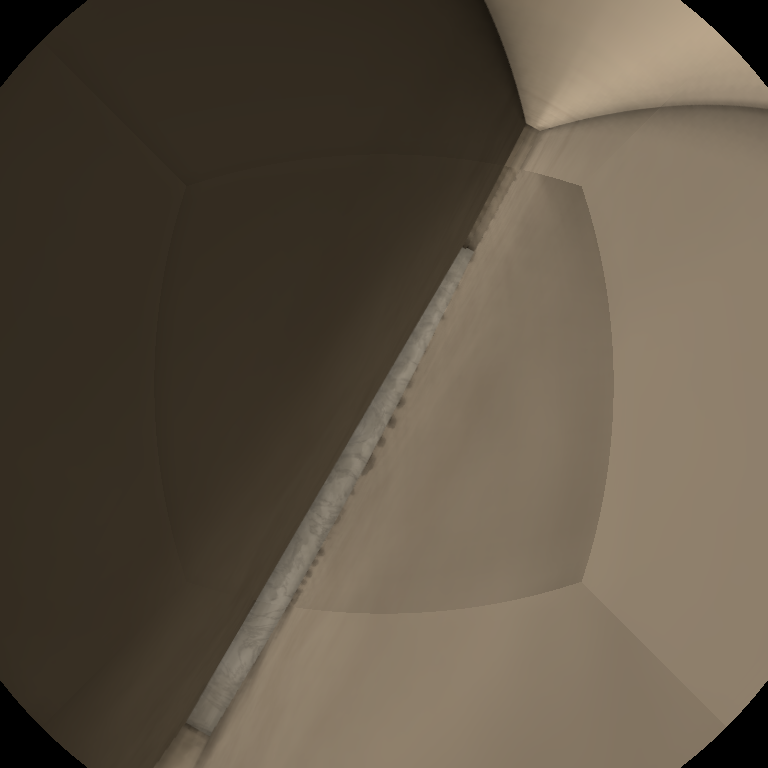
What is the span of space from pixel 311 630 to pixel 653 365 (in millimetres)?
541

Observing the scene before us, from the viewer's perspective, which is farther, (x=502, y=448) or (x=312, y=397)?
(x=312, y=397)

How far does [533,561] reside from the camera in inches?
3.47

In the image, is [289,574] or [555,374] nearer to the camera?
[555,374]

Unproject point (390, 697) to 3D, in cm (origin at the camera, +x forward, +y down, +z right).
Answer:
(9.1, 16.7, 0.3)

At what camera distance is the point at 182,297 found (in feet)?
0.24

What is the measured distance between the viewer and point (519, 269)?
1.227 feet

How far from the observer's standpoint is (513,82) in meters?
0.29

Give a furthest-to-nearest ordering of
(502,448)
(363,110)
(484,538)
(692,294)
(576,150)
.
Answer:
1. (576,150)
2. (502,448)
3. (484,538)
4. (363,110)
5. (692,294)

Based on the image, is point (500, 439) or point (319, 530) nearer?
point (500, 439)

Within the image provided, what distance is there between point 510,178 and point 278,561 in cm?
372.1

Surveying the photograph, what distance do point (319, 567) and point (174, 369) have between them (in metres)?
0.96

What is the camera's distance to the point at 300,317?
170mm

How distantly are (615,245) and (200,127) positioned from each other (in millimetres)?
210

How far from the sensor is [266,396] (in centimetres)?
18.1

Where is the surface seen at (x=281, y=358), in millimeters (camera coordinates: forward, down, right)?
(175, -16, -64)

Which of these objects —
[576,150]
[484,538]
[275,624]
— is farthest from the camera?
[275,624]

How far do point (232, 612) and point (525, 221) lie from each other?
1.13 meters

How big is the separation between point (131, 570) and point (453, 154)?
467 millimetres

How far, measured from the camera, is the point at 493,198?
2.59m

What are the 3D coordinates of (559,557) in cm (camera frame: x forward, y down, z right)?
(7.7, 6.1, 6.2)

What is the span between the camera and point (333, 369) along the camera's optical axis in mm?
333

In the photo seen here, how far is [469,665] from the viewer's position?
7.3cm
